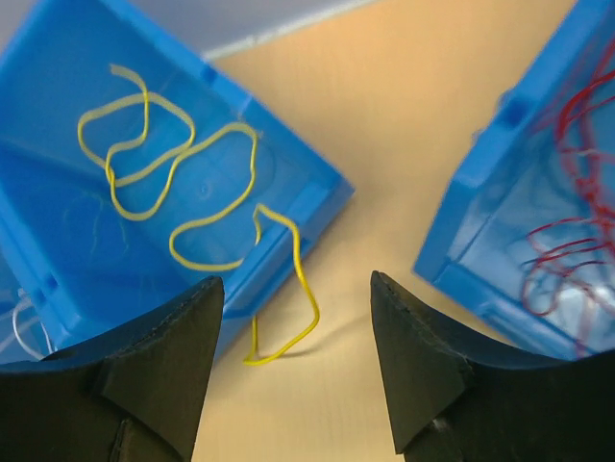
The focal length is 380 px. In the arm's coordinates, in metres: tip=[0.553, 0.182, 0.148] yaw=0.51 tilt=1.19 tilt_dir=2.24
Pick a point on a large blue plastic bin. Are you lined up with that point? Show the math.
Large blue plastic bin: at (92, 269)
Spot straight below the gripper: (367, 307)
Error right in the image ≈ -0.152 m
Error up in the image ≈ 0.022 m
Image right, in the arm's axes = (cos(yaw), sin(yaw)) = (cos(0.51), sin(0.51)) = (0.873, 0.488)
Image up, in the arm's axes = (-sin(yaw), cos(yaw)) = (-0.488, 0.873)
Move = error right * image right + error up * image up = -0.152 * (0.873, 0.488) + 0.022 * (-0.488, 0.873) = (-0.143, -0.055) m
New position = tip + move = (0.553, 0.182) + (-0.143, -0.055) = (0.410, 0.127) m
Distance to move = sqrt((-0.143)^2 + (-0.055)^2) = 0.153 m
Lined up (within 0.02 m)? 0.153 >= 0.02, so no
